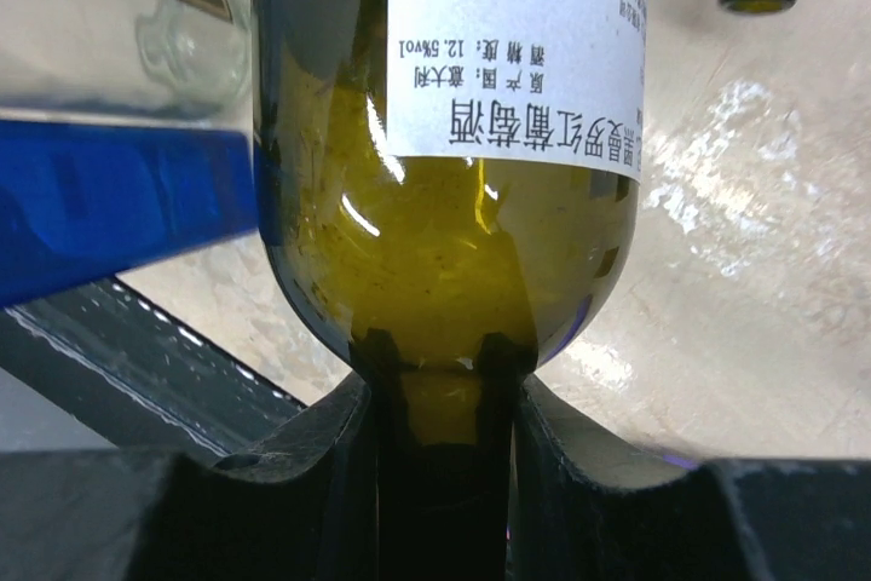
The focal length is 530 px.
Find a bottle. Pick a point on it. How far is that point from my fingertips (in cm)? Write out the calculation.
Where the fingertips would meet: pixel (443, 391), depth ~ 14.8 cm
Bottle: pixel (449, 139), depth ~ 8.7 cm
Forward = object depth - fingertip depth = 8.7 - 14.8 = -6.1 cm
Right of the fingertips ~ 0.2 cm
Down from the fingertips ~ -5.2 cm
Distance = sqrt(forward**2 + right**2 + down**2) = sqrt((-6.1)**2 + 0.2**2 + (-5.2)**2) = 8.0 cm
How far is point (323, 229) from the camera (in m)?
0.097
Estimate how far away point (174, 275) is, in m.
0.336
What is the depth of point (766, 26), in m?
0.242
